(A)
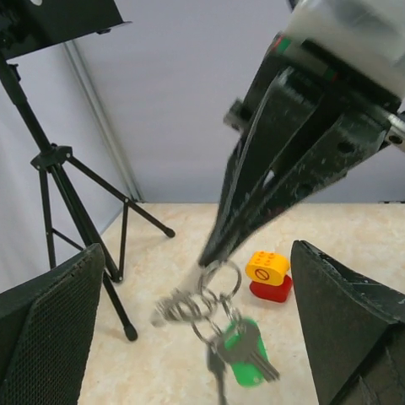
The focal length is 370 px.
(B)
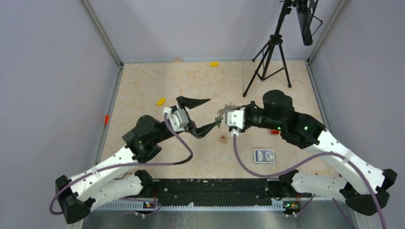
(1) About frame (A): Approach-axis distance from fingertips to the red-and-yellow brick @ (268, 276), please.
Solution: Something like 7.6 inches.
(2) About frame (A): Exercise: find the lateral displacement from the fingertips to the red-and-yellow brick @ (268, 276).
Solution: It's 4.2 inches to the right.
